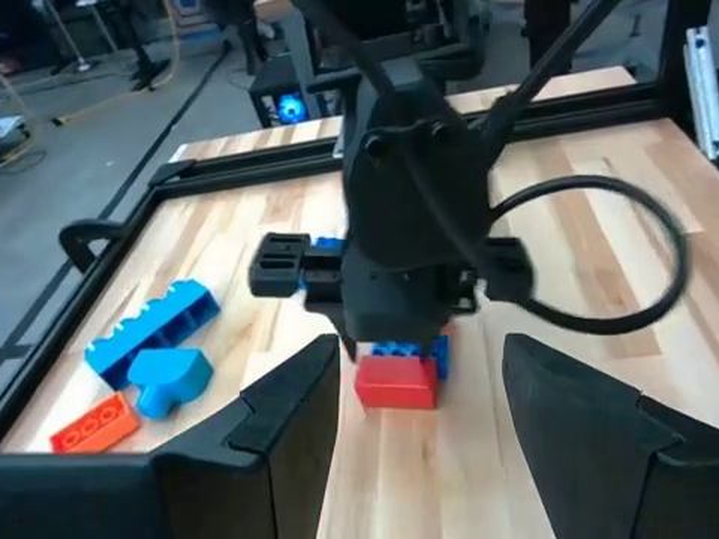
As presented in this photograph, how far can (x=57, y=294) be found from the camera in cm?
219.4

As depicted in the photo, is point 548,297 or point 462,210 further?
point 548,297

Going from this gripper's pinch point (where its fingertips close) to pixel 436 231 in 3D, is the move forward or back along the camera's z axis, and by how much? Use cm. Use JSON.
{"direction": "forward", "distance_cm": 9.5}

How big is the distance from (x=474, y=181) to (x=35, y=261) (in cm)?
281.4

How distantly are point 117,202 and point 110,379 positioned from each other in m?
2.522

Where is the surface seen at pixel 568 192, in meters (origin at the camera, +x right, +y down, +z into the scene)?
(0.237, -0.087, 0.541)

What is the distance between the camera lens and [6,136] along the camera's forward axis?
359.3 centimetres

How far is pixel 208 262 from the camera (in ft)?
1.966

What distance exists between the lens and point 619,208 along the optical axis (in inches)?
19.69

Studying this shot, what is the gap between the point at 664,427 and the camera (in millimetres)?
62

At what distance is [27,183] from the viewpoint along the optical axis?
127.70 inches

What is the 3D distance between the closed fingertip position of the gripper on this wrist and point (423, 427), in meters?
0.280

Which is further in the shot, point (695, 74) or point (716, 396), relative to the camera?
point (695, 74)

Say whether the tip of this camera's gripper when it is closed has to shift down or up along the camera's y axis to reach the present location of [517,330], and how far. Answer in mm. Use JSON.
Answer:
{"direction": "down", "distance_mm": 33}

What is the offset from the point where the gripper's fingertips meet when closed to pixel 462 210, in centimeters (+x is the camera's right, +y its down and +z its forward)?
(2.8, -4.4, 8.9)

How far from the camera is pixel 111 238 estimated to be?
0.661 m

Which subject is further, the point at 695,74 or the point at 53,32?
the point at 53,32

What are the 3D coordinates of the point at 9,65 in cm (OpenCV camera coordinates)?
(-308.7, -180.7, 436.7)

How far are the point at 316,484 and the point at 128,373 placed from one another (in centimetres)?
44.3

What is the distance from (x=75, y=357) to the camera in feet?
1.714

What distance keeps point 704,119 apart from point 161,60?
15.840ft

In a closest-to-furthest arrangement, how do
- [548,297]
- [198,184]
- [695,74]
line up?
[548,297], [695,74], [198,184]

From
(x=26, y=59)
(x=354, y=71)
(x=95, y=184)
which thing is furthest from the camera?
(x=26, y=59)

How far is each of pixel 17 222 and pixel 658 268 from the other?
329.6 centimetres

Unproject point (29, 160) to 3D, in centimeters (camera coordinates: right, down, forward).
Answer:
(-237.8, -78.3, 355.5)

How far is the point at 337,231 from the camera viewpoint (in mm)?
586

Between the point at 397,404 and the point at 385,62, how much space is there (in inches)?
10.17
